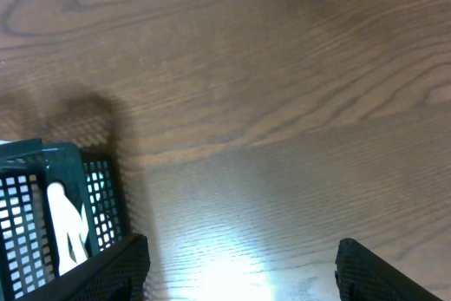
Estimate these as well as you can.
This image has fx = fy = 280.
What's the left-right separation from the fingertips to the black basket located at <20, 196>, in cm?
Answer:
28.0 centimetres left
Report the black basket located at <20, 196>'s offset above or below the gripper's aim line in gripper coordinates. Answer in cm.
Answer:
12.3 centimetres down
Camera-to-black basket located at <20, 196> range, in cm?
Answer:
35.3 centimetres
